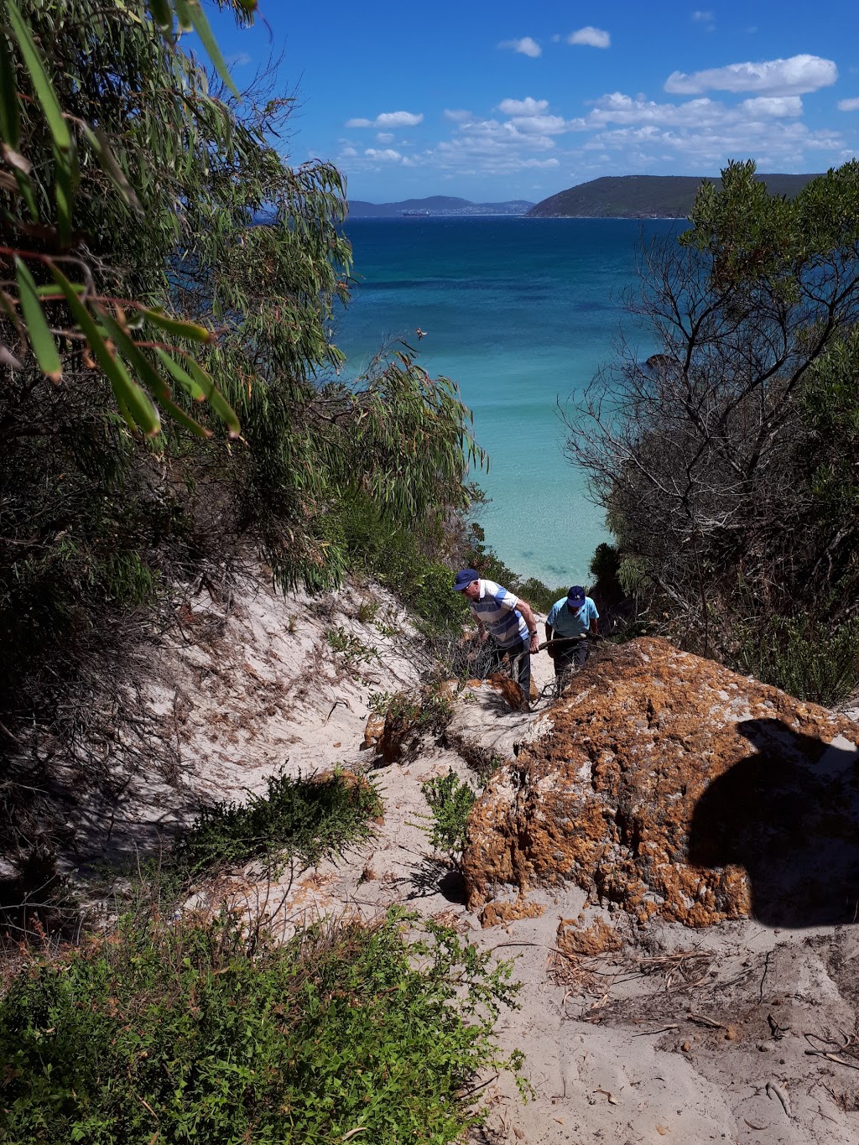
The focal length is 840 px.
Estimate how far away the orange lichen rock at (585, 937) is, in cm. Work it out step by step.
Endpoints: (556, 942), (620, 937)
Real size ≈ 28.9 cm
Apparent size = √((620 - 556)² + (942 - 937)²) = 64 px
Distance from the camera = focal length · real size / apparent size = 840 · 28.9 / 64 = 379.3 cm
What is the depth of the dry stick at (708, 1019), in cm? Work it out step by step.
Endpoints: (687, 1013), (725, 1026)
Real size ≈ 14.6 cm
Apparent size = √((725 - 687)² + (1026 - 1013)²) = 40 px
Distance from the camera = focal length · real size / apparent size = 840 · 14.6 / 40 = 306.6 cm
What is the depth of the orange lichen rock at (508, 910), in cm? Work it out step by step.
Endpoints: (479, 919), (545, 905)
Real size ≈ 31.9 cm
Apparent size = √((545 - 479)² + (919 - 905)²) = 67 px
Distance from the camera = focal length · real size / apparent size = 840 · 31.9 / 67 = 399.9 cm
